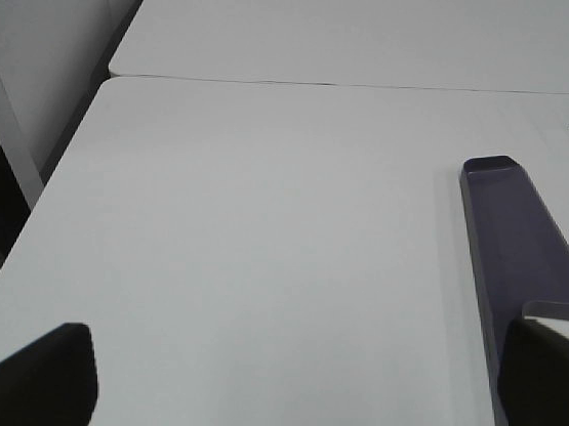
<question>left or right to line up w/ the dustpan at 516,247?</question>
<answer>Right.</answer>
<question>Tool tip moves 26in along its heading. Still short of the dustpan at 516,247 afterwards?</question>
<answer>No.</answer>
